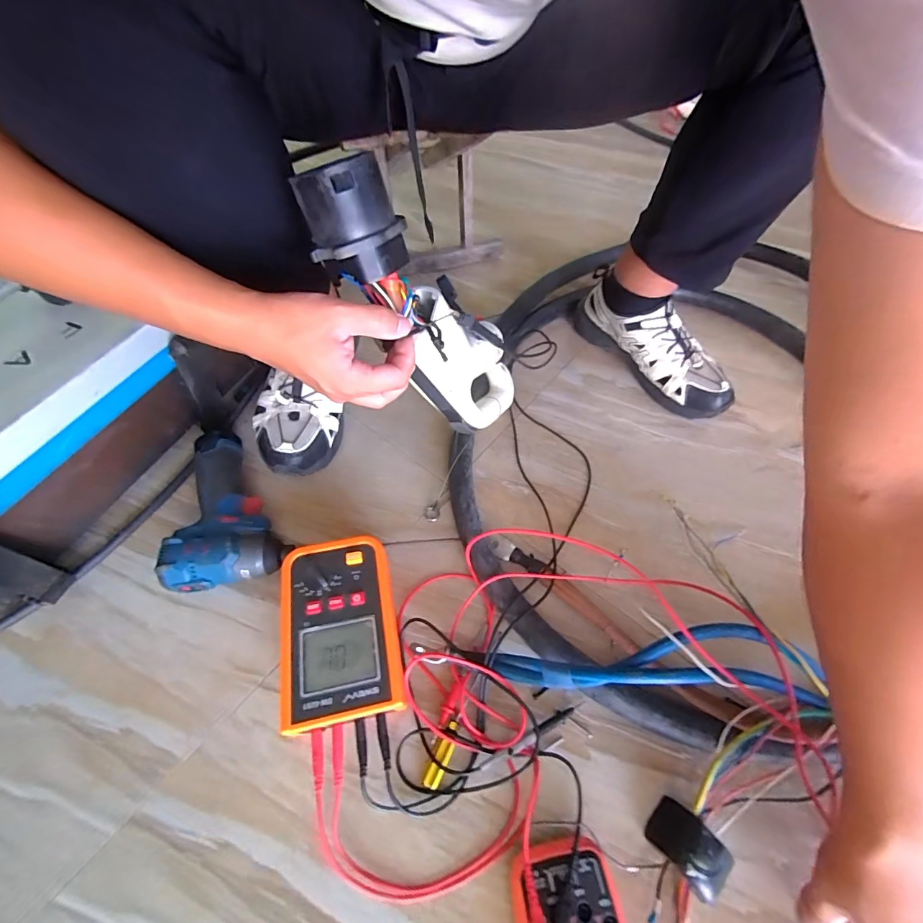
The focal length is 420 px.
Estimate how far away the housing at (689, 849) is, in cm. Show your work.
Opposite edges: (654, 807), (724, 886)
True size: about 8.5 cm
Size in the image = sqrt((724 - 654)^2 + (886 - 807)^2) = 106 px
Distance from the camera = focal length * true size / size in the image = 420 * 8.5 / 106 = 33.7 cm
